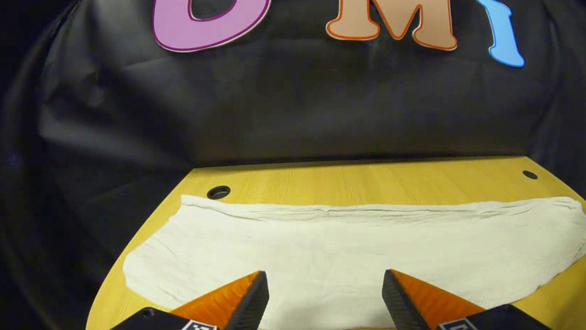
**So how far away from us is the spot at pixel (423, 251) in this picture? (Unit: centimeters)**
Approx. 25.4 cm.

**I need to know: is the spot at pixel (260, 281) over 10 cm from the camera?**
Yes.

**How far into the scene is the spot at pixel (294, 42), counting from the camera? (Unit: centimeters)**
Approx. 39.6 cm.

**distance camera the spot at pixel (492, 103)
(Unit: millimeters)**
Approx. 410 mm.

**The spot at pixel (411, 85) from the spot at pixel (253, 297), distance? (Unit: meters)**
Approx. 0.521 m.

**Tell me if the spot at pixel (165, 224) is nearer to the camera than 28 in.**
Yes.

